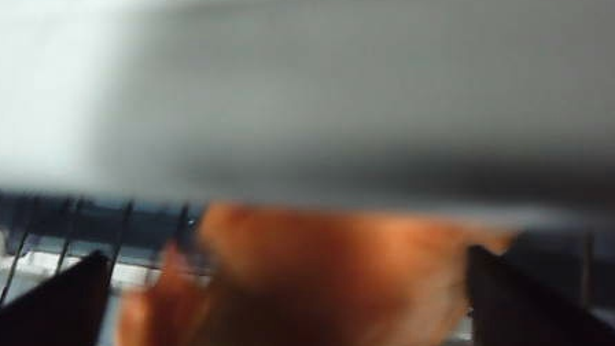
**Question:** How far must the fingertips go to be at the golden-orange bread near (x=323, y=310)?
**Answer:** It measures 0.010 metres.

